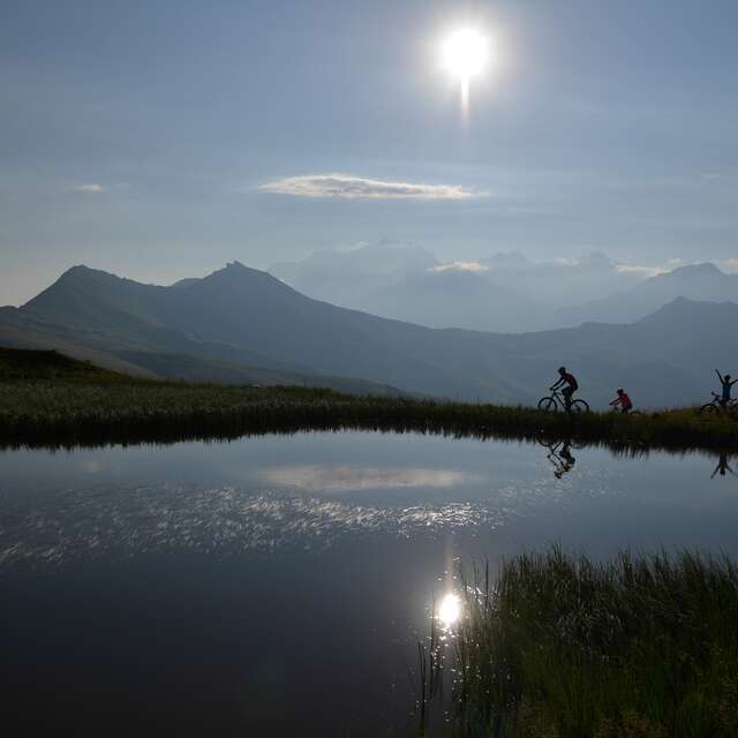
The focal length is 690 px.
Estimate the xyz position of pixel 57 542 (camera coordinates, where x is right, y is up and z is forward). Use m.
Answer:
(-7.69, -4.28, 17.09)

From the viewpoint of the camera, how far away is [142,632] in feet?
40.6

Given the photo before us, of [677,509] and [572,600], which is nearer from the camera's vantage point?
[572,600]

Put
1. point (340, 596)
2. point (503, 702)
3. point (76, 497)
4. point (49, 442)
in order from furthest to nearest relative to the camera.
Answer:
point (49, 442)
point (76, 497)
point (340, 596)
point (503, 702)

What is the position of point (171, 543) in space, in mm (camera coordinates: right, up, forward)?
(-4977, -4396, 17438)

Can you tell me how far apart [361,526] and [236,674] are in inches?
348

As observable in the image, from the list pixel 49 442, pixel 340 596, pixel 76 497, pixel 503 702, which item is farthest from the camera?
pixel 49 442

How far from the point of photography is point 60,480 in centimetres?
2422

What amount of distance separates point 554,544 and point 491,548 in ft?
5.07

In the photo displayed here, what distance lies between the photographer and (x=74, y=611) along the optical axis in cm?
1317

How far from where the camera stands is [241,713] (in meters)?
10.0

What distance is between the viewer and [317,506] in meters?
21.7

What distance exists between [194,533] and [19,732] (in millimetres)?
8966

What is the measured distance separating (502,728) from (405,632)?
369 centimetres

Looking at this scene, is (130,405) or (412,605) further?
(130,405)

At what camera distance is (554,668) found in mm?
10016

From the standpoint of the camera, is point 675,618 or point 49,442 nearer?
point 675,618

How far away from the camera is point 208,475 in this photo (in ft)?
84.8

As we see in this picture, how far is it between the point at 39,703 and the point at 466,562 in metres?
9.59

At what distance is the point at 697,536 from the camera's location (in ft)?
61.5

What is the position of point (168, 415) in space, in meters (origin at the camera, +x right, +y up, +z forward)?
(-11.26, -2.63, 39.00)

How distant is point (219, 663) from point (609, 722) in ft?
21.2

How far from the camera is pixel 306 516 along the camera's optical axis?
2042 cm
